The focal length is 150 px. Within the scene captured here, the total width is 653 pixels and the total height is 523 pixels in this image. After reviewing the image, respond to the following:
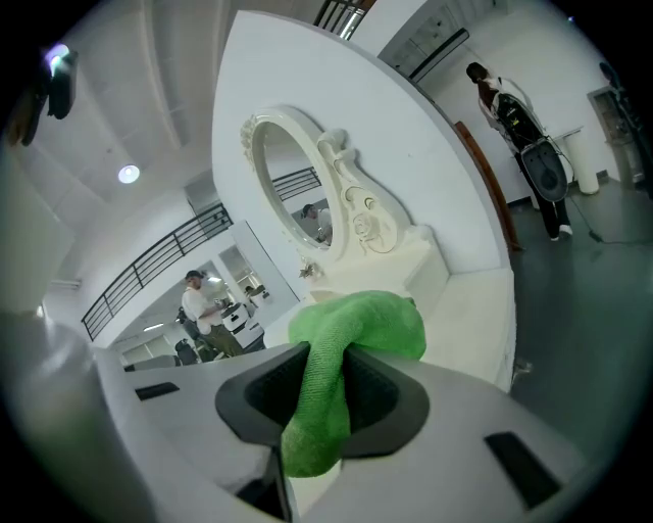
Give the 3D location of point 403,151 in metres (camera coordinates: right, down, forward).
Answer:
(0.140, -0.210, 0.227)

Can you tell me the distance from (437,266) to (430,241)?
5.0cm

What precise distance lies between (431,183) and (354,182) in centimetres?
15.7

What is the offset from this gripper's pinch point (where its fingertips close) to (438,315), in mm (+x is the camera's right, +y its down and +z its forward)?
(195, 29, 116)

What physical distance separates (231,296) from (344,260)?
3.78m

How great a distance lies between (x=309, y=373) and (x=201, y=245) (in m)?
4.54

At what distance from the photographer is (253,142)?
52.3 centimetres

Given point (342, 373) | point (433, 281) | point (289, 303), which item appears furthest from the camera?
point (289, 303)

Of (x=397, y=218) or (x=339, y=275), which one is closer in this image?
(x=397, y=218)

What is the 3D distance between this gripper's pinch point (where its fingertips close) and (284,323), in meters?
0.71

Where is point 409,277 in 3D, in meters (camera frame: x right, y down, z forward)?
(0.126, 0.016, 0.219)

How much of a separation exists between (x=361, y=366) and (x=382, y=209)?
0.983 feet

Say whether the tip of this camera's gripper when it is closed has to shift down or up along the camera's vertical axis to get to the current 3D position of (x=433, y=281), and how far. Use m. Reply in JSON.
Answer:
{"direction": "up", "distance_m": 0.026}

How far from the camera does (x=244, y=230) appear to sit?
1.88 metres

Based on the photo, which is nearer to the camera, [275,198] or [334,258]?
[334,258]

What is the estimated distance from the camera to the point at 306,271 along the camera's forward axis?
2.369ft

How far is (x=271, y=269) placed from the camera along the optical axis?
6.379 feet

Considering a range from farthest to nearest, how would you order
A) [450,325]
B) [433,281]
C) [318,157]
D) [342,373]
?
[318,157]
[433,281]
[450,325]
[342,373]

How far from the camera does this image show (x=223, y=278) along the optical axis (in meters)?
3.37

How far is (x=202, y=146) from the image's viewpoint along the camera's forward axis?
128.62 inches

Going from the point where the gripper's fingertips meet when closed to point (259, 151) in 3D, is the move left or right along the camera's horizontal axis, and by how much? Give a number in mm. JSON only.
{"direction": "left", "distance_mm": 305}

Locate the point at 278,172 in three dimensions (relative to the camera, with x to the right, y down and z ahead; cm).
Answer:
(-22.8, -44.2, 63.8)

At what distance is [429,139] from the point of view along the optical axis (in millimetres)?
186

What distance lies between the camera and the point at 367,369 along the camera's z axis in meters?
0.07

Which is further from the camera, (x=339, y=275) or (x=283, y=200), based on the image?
(x=283, y=200)

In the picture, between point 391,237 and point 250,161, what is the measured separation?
2.457 ft

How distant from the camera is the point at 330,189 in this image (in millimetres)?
370
